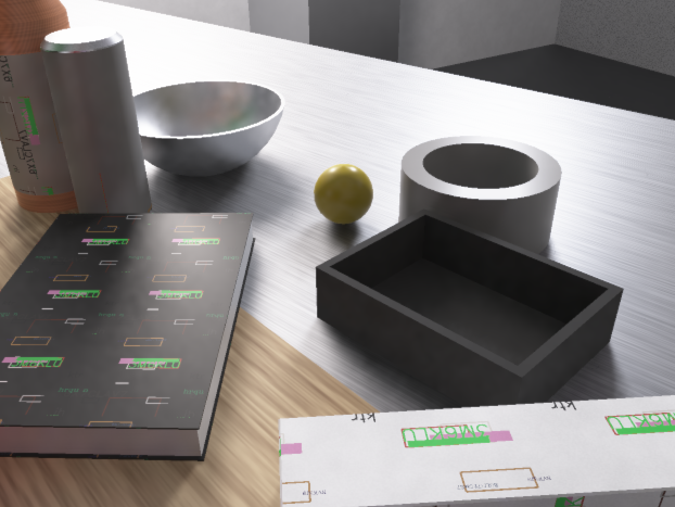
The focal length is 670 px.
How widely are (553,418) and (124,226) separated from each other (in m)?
0.300

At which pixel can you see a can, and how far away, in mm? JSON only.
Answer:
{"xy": [97, 119], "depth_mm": 439}

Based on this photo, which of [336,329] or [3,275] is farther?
[3,275]

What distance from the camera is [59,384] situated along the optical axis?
1.029ft

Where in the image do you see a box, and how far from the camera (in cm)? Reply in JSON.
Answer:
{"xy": [509, 481], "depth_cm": 24.7}

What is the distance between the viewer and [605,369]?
354mm

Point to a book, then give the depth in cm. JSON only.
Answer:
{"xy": [100, 343], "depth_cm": 34.0}

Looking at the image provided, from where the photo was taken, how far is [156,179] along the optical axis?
560mm

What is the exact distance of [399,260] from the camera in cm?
42.5

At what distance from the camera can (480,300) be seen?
0.403 metres

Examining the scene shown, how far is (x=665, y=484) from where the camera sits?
0.807ft

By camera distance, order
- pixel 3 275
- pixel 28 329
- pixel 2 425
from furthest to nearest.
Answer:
pixel 3 275 > pixel 28 329 > pixel 2 425

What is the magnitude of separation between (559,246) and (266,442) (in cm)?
25.3

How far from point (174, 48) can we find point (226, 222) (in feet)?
1.855

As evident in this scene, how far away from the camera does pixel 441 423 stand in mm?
271

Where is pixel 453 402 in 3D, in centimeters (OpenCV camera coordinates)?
(5.7, 7.3, 33.4)

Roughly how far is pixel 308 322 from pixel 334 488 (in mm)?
153

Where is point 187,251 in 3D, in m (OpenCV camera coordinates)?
(-0.094, -0.001, 0.418)

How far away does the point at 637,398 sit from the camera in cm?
28.4

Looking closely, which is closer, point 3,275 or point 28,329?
point 28,329
